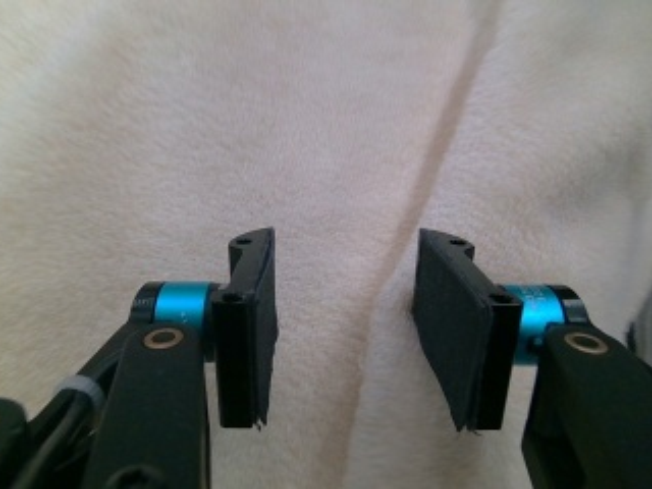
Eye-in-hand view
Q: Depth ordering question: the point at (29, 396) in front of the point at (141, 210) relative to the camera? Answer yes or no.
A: Yes
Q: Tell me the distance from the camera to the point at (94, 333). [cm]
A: 12.1 centimetres
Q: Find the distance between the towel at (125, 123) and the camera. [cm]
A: 15.9 centimetres
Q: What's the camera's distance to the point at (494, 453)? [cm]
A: 10.3 centimetres
